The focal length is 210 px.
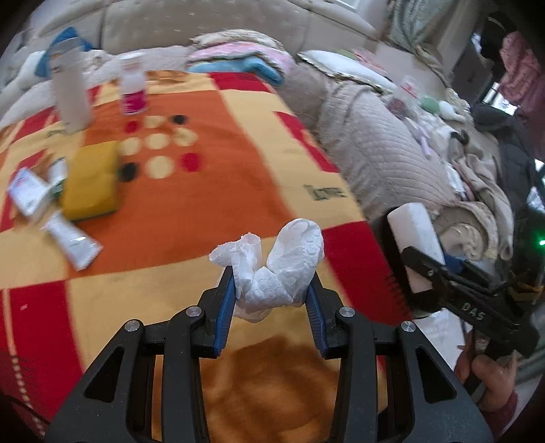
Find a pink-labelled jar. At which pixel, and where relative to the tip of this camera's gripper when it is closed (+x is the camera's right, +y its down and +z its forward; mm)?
(135, 90), offset (-212, -242, 100)

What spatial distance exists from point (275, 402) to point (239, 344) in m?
0.060

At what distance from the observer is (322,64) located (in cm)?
108.1

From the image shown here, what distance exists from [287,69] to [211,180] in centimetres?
89.7

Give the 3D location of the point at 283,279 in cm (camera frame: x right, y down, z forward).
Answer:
(0.7, 2.9, 10.5)

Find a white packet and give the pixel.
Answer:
(29, 194)

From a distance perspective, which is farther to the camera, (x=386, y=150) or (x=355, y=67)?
(x=355, y=67)

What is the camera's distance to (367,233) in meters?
0.248

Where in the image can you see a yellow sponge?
(92, 181)

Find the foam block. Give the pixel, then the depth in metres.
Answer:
[417, 245], 0.160 metres

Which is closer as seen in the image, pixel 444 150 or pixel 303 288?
pixel 303 288

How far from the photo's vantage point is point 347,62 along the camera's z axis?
106.7cm

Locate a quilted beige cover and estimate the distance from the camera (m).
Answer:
[385, 150], 0.750 m

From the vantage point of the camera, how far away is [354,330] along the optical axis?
0.216 feet

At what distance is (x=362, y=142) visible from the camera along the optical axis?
859mm

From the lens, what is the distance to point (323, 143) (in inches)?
43.09

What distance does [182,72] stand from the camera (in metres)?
0.382

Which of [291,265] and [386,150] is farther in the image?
[386,150]

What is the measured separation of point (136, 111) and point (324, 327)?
379 mm

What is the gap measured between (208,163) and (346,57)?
163.3 centimetres

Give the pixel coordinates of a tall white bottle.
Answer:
(70,95)

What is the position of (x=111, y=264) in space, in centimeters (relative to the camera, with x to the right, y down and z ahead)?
(-14.4, 3.8, 14.8)

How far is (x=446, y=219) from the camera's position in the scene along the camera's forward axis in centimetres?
54.7
